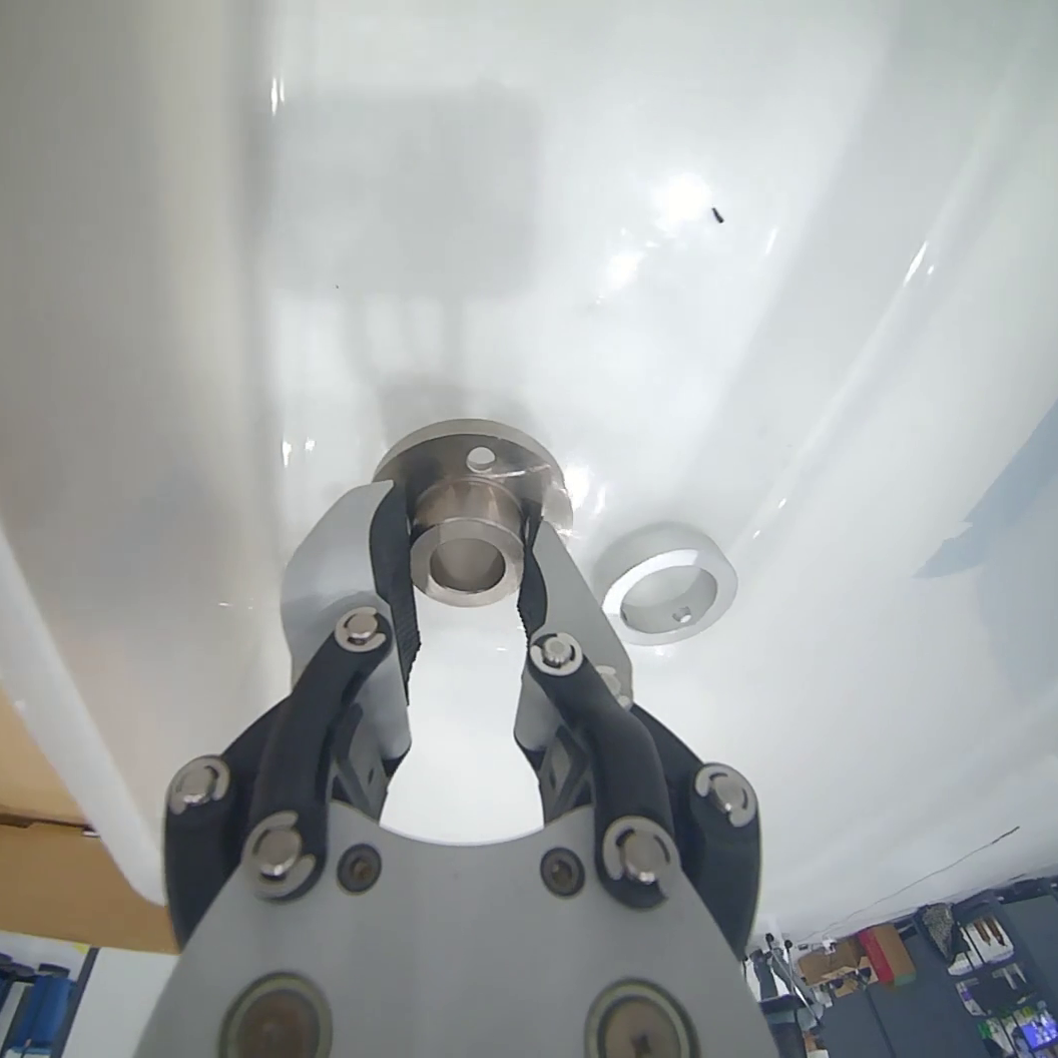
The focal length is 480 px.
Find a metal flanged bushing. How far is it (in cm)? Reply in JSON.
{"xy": [474, 479], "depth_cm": 13.5}
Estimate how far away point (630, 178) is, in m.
0.113
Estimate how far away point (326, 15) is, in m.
0.094
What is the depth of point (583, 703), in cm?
8.2
